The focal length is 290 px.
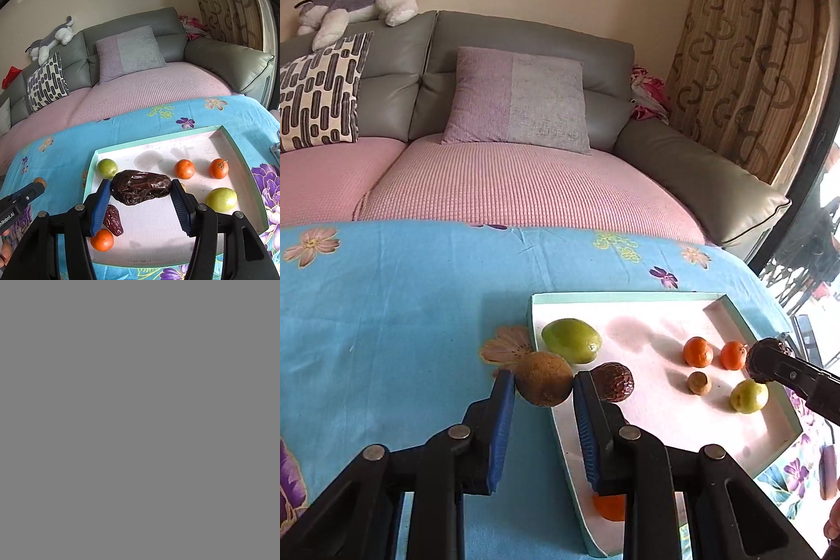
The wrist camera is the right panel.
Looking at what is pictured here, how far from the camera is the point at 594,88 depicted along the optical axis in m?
0.883

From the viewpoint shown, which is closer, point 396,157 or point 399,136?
point 396,157

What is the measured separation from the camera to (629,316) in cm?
31.4

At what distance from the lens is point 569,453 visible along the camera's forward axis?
186mm

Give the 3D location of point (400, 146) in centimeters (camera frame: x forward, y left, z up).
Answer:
(70.7, 48.2, 42.5)

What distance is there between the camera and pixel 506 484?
157 mm

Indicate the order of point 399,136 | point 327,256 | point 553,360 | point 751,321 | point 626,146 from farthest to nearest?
point 626,146 > point 399,136 > point 751,321 > point 327,256 > point 553,360

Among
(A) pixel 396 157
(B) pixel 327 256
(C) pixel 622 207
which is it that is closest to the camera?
(B) pixel 327 256

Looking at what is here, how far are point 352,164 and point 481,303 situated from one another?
0.522m

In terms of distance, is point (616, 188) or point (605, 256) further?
point (616, 188)

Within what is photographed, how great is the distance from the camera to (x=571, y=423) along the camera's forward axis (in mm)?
205

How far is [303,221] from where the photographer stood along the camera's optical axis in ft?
1.056

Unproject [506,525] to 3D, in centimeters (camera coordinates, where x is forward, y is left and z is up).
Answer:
(13.4, 3.3, -16.2)

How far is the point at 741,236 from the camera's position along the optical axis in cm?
60.1

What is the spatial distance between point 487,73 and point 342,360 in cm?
77.6

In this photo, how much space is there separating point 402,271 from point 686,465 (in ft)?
1.005

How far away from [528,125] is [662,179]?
15.96 inches

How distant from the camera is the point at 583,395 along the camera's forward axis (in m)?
0.094

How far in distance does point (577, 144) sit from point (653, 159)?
25.7 cm

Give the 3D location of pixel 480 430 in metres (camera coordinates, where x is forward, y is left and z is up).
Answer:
(0.072, 0.023, -0.043)

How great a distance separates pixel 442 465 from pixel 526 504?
14.3cm

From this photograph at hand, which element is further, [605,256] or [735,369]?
[605,256]

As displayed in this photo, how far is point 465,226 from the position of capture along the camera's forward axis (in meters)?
0.366
